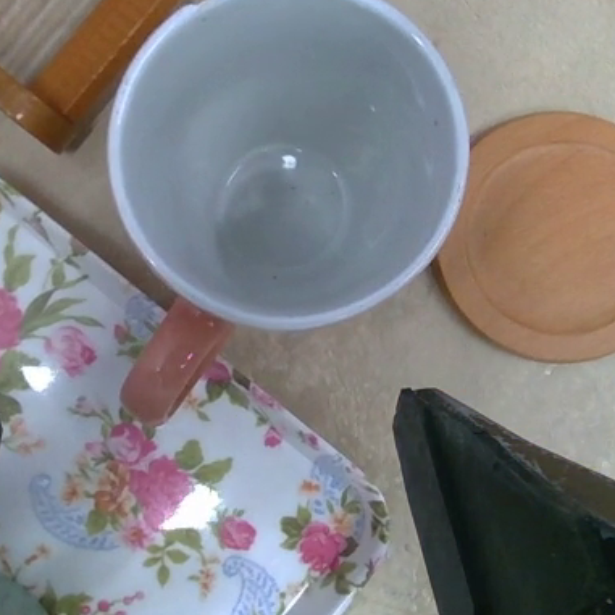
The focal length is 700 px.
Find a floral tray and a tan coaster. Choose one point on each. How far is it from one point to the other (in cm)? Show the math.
Floral tray: pixel (188, 531), depth ~ 25.4 cm
Tan coaster: pixel (564, 257), depth ~ 24.6 cm
Gap across the image ~ 16.8 cm
Depth gap = 25.4 - 24.6 = 0.8 cm
Total distance = sqrt(gap across the image**2 + depth gap**2) = sqrt(16.8**2 + 0.8**2) = 16.8 cm
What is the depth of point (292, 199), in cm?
25.4
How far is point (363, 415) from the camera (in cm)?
25.4
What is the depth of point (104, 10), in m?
0.241
